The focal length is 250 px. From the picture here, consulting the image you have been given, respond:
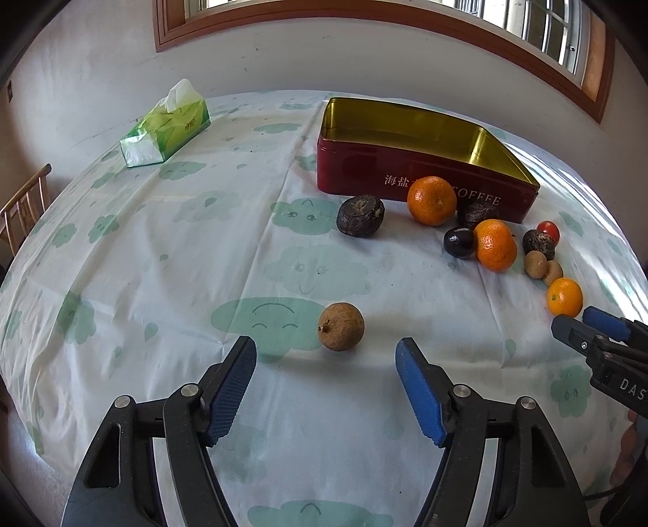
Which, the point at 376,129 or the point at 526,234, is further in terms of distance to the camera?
the point at 376,129

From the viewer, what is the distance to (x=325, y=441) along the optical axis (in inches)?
4.01

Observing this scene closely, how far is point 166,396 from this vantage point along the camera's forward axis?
0.108 metres

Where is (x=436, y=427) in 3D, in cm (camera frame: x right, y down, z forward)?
(3.6, 4.9, 6.3)

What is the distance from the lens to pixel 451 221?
19.9 centimetres

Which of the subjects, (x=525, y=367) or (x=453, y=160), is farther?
(x=453, y=160)

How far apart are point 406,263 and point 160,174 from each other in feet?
0.989

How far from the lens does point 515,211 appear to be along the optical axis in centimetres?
19.8

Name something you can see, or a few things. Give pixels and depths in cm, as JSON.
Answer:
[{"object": "lone brown fruit", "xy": [340, 326], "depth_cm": 11.8}, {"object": "red toffee tin", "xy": [356, 174], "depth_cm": 19.5}, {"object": "green tissue pack", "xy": [166, 123], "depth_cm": 24.8}]

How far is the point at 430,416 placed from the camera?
70mm

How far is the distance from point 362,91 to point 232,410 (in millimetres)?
746

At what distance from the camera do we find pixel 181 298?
0.146 metres

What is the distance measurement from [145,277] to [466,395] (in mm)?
209

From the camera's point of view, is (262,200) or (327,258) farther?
(262,200)

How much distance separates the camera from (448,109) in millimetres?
536

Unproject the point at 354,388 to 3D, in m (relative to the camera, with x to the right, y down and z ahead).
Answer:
(0.015, 0.059, 0.118)

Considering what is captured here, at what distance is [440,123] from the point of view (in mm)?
287

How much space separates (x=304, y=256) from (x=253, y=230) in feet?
0.160
